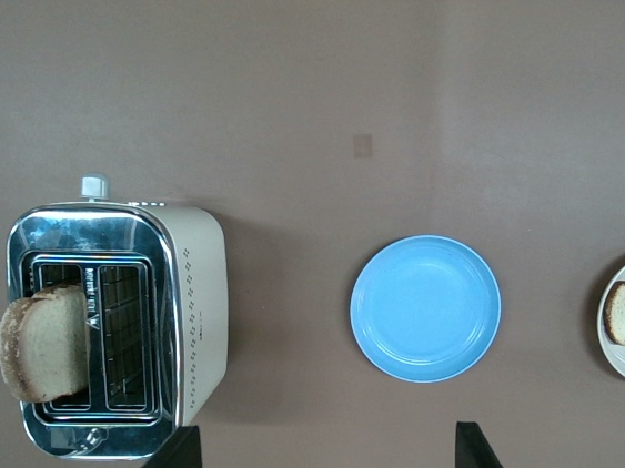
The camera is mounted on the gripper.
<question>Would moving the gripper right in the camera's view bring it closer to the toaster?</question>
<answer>no</answer>
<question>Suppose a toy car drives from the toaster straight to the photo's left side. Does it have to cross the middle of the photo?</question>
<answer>no</answer>
